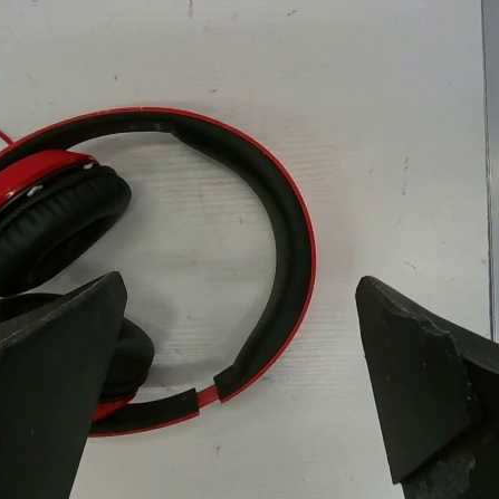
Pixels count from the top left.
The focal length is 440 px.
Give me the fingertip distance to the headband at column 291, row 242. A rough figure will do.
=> approx. 111 mm
